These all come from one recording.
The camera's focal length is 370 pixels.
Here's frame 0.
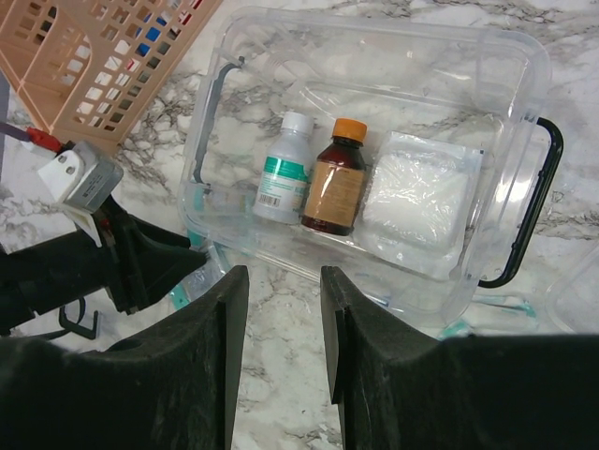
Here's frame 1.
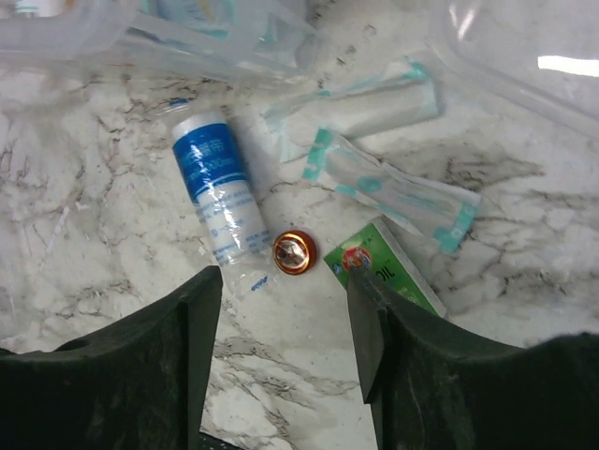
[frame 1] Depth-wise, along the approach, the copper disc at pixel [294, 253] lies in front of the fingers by 41 mm.
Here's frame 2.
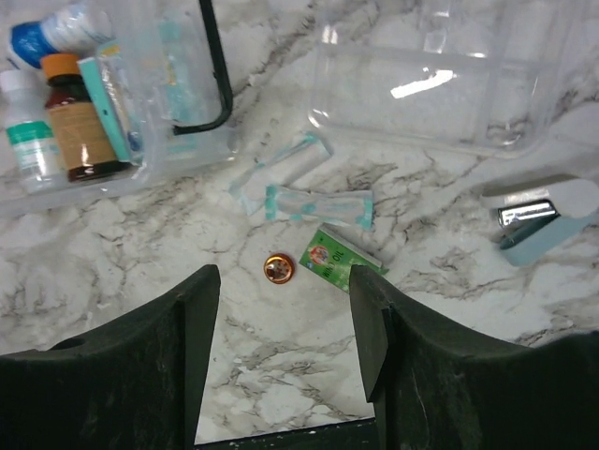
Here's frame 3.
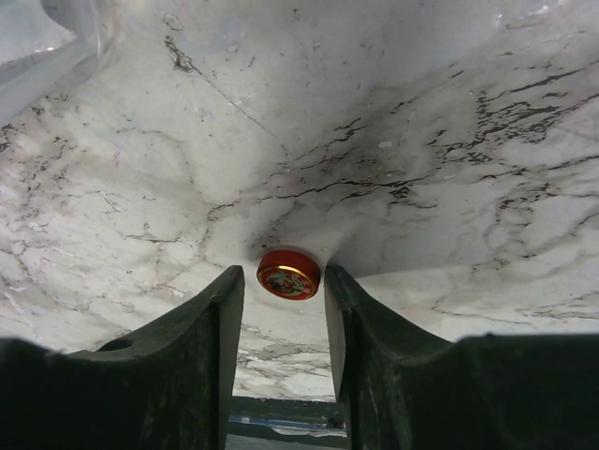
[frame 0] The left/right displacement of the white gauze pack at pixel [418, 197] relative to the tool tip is 107 mm right.
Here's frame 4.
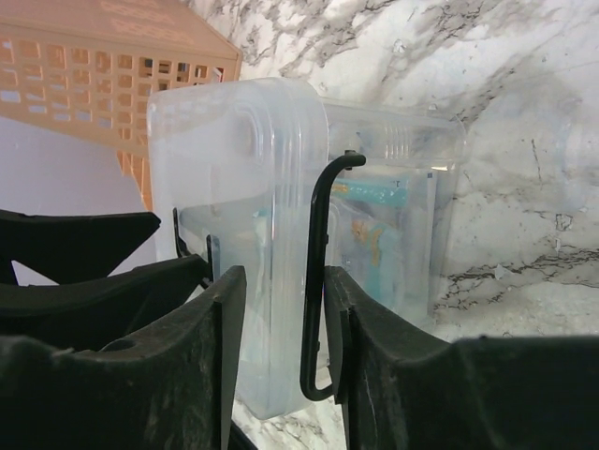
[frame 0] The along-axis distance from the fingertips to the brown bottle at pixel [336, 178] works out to 147 mm.
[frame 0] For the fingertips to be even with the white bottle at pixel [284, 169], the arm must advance 168 mm.
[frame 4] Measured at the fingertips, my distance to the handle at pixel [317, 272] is 14 mm.
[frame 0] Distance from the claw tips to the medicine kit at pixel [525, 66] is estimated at 163 mm.
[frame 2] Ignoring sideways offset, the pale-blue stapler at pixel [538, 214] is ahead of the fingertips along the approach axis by 76 mm.
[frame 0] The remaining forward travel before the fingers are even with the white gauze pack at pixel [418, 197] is 132 mm.
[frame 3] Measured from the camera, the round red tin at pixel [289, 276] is 145 mm away.
